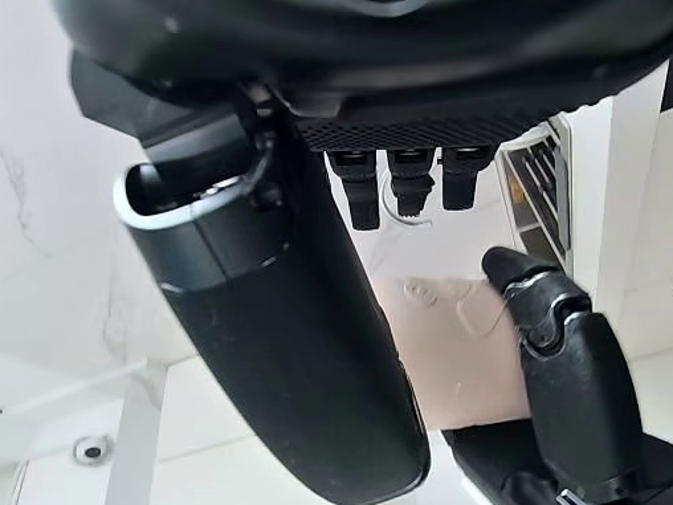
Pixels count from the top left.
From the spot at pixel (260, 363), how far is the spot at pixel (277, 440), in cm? I get 2.4 cm.
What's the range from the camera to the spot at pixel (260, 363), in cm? Roughly 7.7 cm from the viewpoint.
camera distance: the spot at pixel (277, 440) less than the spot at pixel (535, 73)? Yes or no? no
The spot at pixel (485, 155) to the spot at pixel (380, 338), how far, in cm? Somewhere around 5.9 cm.
